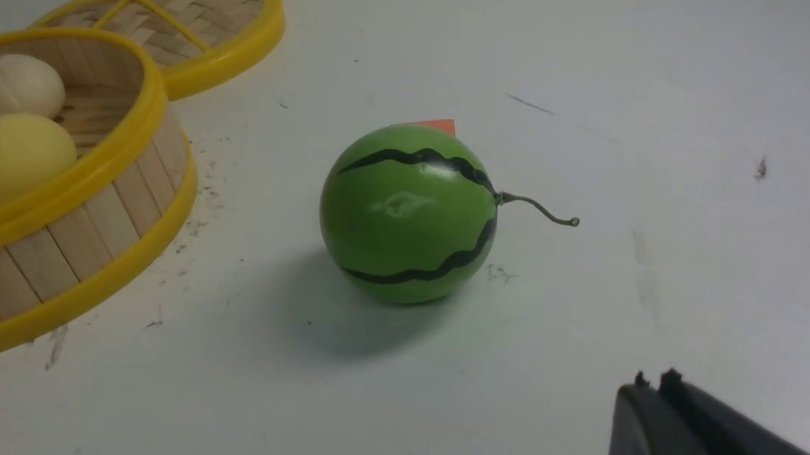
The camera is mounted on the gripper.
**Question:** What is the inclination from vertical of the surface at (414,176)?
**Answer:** 57 degrees.

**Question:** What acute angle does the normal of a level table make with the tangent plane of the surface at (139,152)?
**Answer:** 0 degrees.

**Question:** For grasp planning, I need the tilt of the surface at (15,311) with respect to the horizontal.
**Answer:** 89 degrees.

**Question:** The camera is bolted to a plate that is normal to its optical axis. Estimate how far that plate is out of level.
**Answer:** 51 degrees.

